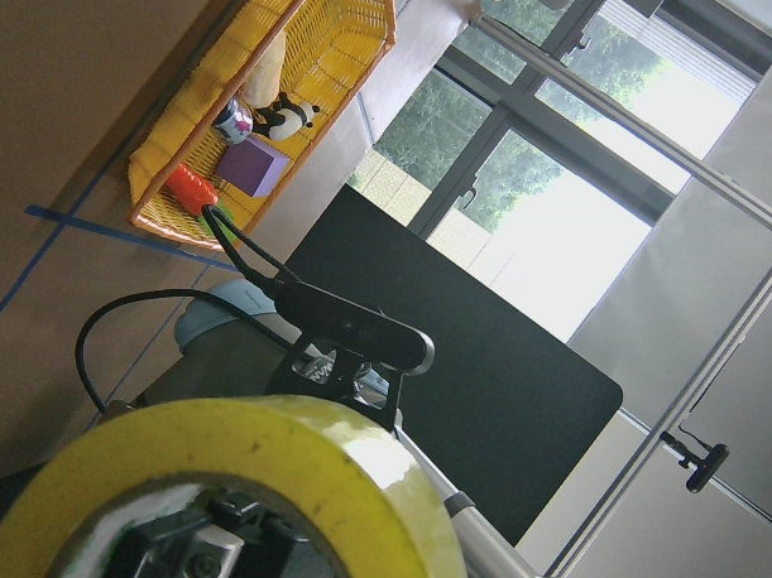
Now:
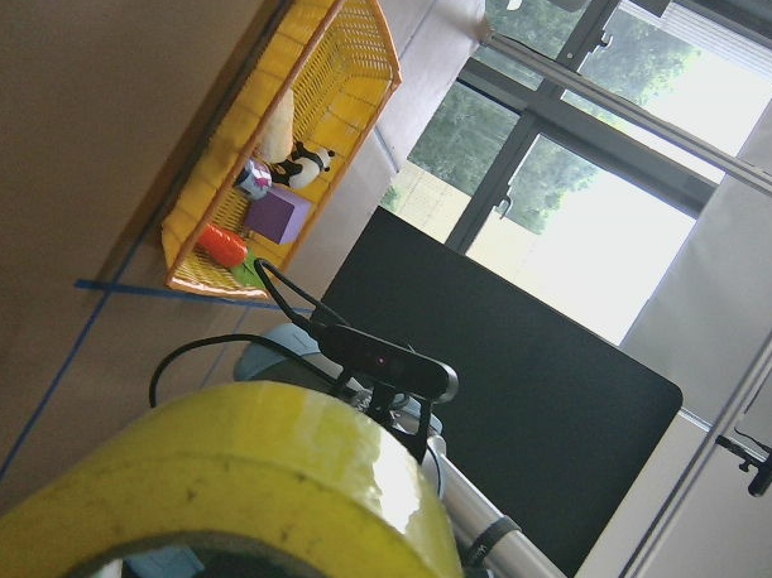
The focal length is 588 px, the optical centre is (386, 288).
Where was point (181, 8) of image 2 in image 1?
out of view
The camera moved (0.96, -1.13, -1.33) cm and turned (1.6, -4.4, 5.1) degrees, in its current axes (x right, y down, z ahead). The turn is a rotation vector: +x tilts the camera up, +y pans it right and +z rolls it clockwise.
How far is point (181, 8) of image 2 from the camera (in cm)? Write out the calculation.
Same point in image 1: out of view, so can't triangulate
Estimated depth ≈ 47.8 cm
